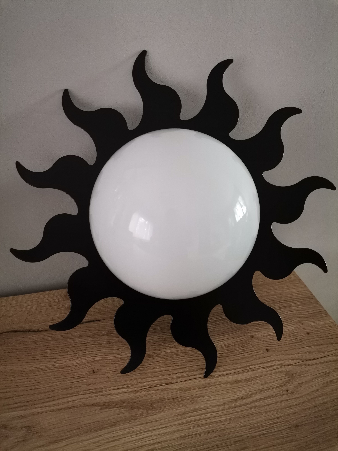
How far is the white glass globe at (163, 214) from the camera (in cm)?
47.6
